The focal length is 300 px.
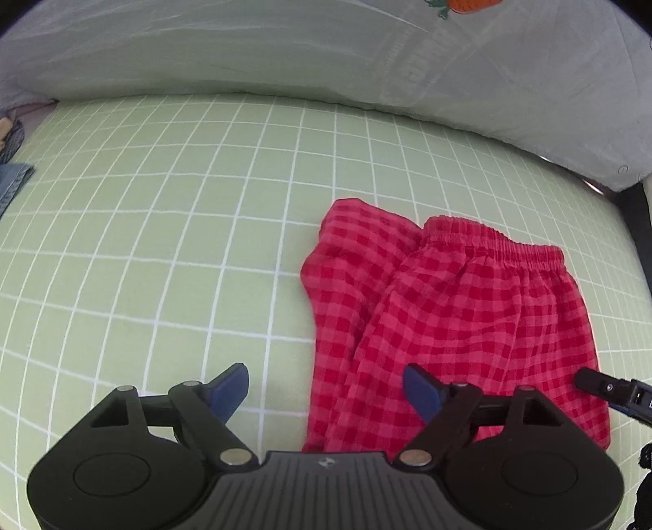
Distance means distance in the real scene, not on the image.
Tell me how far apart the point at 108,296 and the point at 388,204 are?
0.248 m

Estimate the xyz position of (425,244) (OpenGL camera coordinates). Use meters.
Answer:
(0.077, 0.040, -0.223)

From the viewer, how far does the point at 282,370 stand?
7.26 inches

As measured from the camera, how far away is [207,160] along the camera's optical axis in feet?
0.843

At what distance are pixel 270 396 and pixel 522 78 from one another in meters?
0.421

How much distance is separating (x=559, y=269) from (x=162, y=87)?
520 mm

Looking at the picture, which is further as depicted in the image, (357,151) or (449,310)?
(357,151)

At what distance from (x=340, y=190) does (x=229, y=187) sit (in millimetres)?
99

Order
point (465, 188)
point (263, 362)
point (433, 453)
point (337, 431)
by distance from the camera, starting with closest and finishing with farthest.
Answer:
point (433, 453) < point (337, 431) < point (263, 362) < point (465, 188)

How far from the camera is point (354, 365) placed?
17.7cm

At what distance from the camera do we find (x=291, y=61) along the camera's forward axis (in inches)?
10.26

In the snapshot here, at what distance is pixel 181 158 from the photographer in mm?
254

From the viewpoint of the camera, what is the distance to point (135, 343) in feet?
0.566

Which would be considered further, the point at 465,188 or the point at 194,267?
the point at 465,188

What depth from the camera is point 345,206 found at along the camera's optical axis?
22.6 cm

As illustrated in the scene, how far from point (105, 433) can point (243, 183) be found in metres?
0.234

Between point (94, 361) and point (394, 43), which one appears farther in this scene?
point (394, 43)

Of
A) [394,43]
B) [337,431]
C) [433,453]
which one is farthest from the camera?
[394,43]

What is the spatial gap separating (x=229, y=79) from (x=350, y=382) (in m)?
0.362

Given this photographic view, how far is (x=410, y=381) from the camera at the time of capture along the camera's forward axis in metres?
0.131

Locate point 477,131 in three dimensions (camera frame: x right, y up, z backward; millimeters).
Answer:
(221, 239, -353)

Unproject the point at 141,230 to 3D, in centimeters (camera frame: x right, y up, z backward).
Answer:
(-15.0, 5.3, -21.1)

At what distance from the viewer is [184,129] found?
0.904 ft
